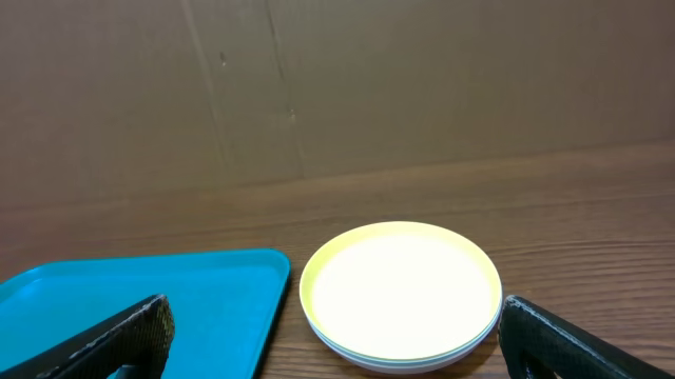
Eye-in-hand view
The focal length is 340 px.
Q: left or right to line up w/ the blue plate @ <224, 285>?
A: left
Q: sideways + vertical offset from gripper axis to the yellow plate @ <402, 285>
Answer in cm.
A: right by 6.6 centimetres / down by 15.6 centimetres
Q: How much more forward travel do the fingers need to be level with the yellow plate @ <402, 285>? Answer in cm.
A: about 19.5 centimetres
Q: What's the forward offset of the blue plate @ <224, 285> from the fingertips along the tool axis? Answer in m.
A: about 0.242 metres
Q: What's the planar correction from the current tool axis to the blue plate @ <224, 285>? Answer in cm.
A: left by 13.0 centimetres / down by 19.8 centimetres
